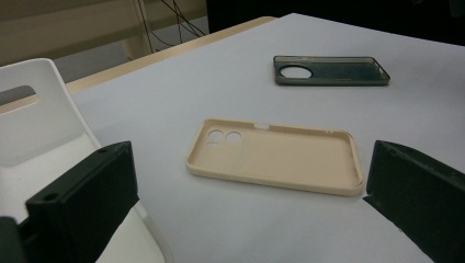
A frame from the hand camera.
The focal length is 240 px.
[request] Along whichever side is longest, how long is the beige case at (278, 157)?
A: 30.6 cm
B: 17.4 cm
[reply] B: 17.4 cm
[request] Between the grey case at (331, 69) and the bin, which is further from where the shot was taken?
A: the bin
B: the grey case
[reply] B: the grey case
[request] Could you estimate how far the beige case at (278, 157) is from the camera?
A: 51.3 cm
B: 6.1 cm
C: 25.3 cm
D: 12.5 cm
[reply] C: 25.3 cm
